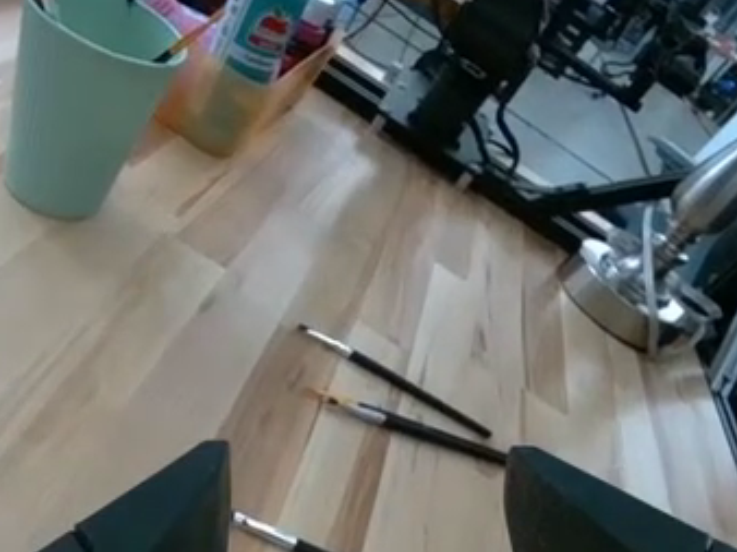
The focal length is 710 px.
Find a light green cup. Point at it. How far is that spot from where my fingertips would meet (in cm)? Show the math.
Where the fingertips would meet: at (373, 489), depth ~ 11.0 cm
Light green cup: at (92, 79), depth ~ 33.0 cm
Ahead = object depth - fingertip depth = 33.0 - 11.0 = 22.0 cm
Right of the fingertips ~ -11.1 cm
Down from the fingertips ~ -15.3 cm
Straight-line distance = sqrt(ahead**2 + right**2 + down**2) = sqrt(22.0**2 + (-11.1)**2 + (-15.3)**2) = 29.0 cm
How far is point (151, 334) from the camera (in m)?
0.371
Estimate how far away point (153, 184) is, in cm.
46.8
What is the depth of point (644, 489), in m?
0.510
